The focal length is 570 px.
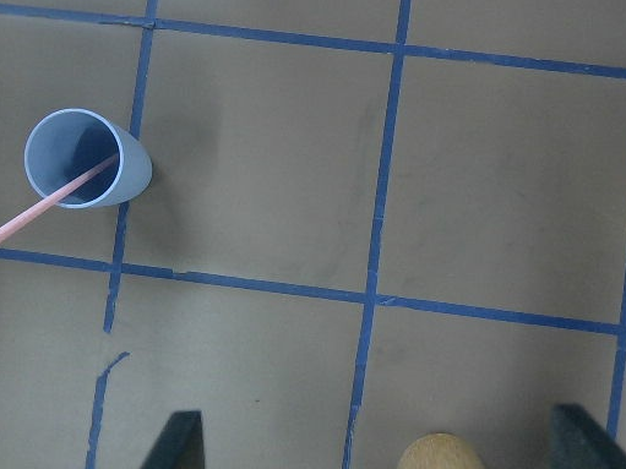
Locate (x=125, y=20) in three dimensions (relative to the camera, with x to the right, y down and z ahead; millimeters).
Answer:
(-180, -206, 546)

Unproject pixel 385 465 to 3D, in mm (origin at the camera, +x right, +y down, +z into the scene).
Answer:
(68, 217, 540)

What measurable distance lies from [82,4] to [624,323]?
0.594 metres

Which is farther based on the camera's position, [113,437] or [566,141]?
[113,437]

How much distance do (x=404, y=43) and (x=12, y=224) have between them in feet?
1.193

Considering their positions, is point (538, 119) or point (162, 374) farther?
point (162, 374)

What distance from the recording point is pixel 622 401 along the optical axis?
1.710 ft

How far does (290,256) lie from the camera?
21.28 inches

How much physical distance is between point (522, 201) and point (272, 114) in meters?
0.248

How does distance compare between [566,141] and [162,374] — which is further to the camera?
[162,374]

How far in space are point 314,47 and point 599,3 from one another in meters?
0.268

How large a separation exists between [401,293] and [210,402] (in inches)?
8.21

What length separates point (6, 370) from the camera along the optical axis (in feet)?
1.851

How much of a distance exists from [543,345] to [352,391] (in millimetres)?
182

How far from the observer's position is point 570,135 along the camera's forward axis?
51.8 centimetres

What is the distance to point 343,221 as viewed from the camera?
53.6 cm

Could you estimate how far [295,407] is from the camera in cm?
54.4

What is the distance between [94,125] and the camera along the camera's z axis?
0.488m

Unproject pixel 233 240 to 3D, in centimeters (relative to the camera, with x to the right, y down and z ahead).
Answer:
(-7.6, 0.6, 54.4)

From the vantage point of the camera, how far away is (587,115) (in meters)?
0.516

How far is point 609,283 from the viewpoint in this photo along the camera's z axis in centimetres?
51.9
